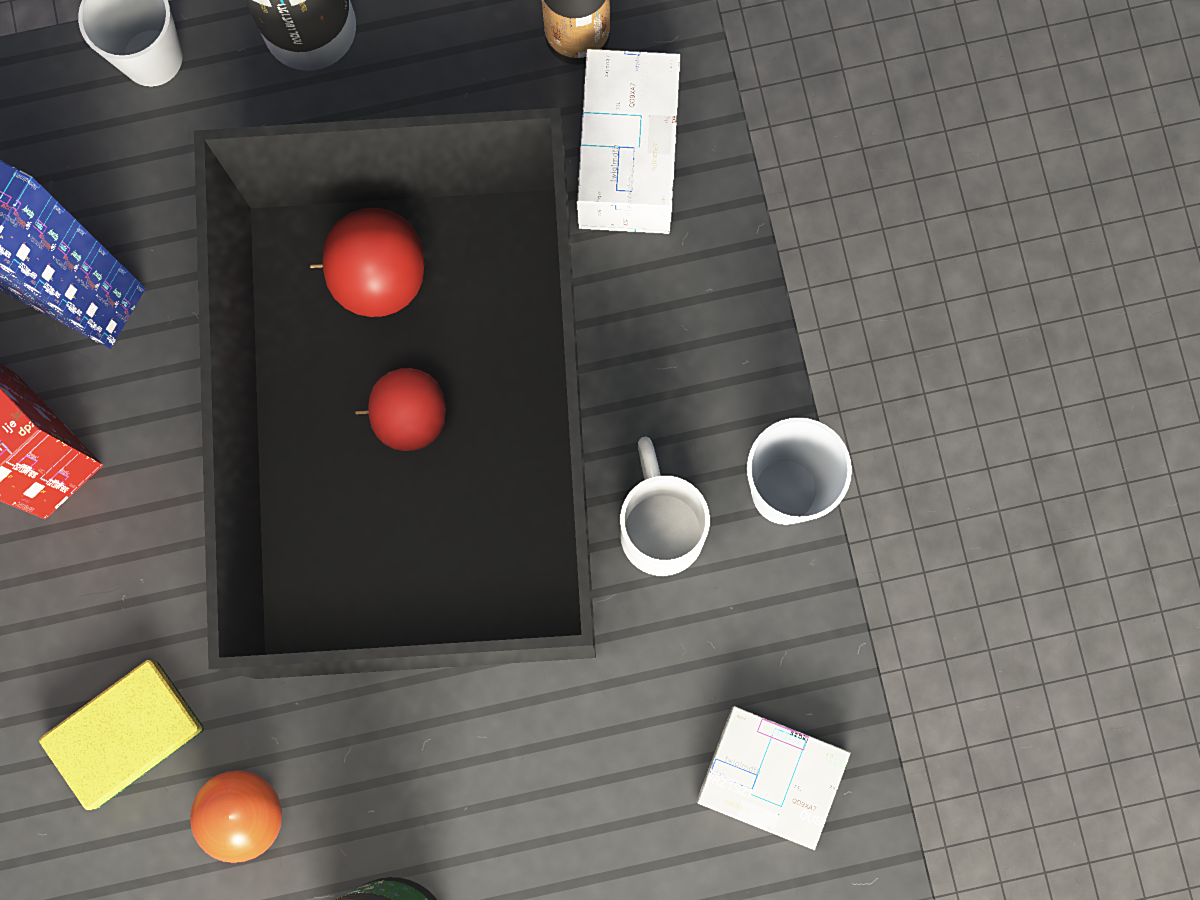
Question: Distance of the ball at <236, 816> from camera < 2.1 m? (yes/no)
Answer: yes

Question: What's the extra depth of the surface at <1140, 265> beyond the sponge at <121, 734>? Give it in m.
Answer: 0.90

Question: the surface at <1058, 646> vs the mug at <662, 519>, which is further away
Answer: surface at <1058, 646>

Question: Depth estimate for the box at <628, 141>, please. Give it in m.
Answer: 1.40

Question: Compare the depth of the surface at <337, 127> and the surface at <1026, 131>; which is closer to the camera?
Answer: surface at <337, 127>

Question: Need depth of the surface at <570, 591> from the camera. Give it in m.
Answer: 1.42

